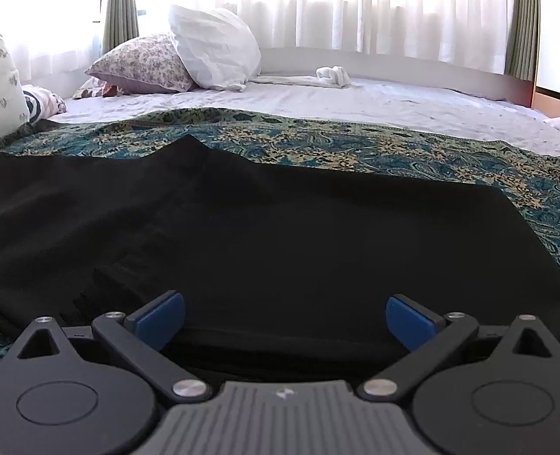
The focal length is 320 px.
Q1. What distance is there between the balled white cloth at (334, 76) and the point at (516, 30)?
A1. 1109 mm.

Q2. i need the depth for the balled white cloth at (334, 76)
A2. 1097 mm.

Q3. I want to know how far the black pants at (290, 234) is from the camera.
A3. 216 mm.

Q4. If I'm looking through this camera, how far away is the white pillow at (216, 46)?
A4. 928 mm.

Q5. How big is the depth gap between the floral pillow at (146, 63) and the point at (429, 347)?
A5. 870 mm.

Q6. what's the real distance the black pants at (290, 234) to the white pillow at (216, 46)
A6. 946 mm.

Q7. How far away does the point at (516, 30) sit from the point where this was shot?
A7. 1118 mm.

